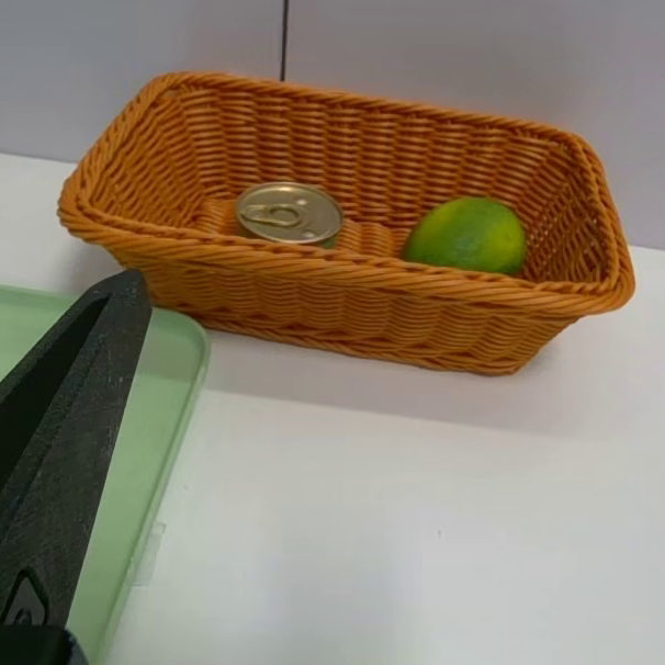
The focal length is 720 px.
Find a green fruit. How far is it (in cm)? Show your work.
Pixel: (466, 237)
Endpoints: (416, 227), (525, 239)
Size in the image = sqrt((525 - 416)^2 + (239 - 227)^2) = 110 px
Real size: about 6.5 cm
Distance = focal length * real size / size in the image = 720 * 6.5 / 110 = 42.5 cm
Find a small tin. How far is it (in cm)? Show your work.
Pixel: (286, 210)
Endpoints: (236, 205), (341, 219)
Size in the image = sqrt((341 - 236)^2 + (219 - 205)^2) = 106 px
Real size: about 6.6 cm
Distance = focal length * real size / size in the image = 720 * 6.6 / 106 = 44.8 cm
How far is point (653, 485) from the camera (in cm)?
38.6
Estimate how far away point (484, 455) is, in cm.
38.8
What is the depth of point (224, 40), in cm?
47.5
